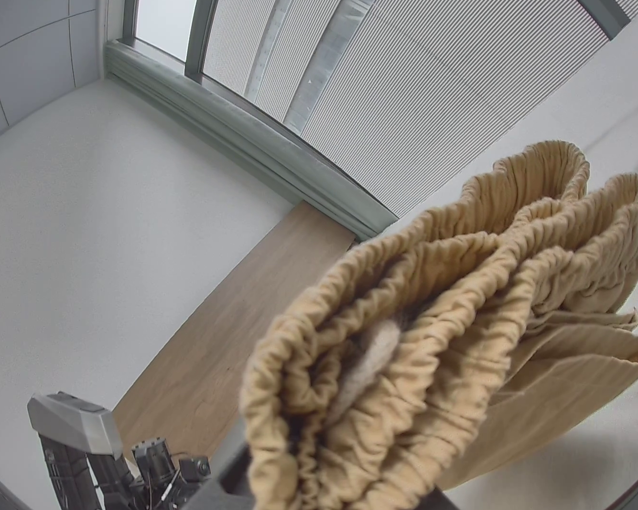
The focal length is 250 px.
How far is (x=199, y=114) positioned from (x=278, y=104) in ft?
1.611

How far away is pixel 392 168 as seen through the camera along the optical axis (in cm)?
118.7

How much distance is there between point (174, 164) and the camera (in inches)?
50.45

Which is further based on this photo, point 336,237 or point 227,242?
point 336,237

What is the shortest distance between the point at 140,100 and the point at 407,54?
1.785m

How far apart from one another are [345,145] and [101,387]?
1.550 m

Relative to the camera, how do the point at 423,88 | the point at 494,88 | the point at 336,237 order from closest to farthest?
the point at 494,88
the point at 423,88
the point at 336,237

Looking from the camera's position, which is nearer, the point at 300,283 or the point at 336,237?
the point at 300,283

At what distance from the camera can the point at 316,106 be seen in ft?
3.860

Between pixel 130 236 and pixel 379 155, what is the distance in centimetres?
127.1

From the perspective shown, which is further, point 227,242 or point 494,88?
point 227,242

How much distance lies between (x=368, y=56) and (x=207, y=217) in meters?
1.074

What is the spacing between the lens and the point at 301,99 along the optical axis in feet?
3.898

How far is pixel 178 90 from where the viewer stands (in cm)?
122.8

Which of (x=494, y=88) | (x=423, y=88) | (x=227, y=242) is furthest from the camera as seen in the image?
(x=227, y=242)

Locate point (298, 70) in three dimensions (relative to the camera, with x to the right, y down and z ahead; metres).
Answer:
(-0.099, -0.925, 1.087)

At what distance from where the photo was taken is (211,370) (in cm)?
83.9

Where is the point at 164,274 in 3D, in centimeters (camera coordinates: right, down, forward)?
(-69.0, 8.0, 99.4)

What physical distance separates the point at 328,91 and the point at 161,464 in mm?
1407

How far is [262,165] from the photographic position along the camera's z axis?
1.368 metres

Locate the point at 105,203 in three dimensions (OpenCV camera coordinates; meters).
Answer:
(-1.090, -0.283, 1.020)

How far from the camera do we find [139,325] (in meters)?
0.850

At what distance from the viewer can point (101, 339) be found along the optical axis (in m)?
0.757
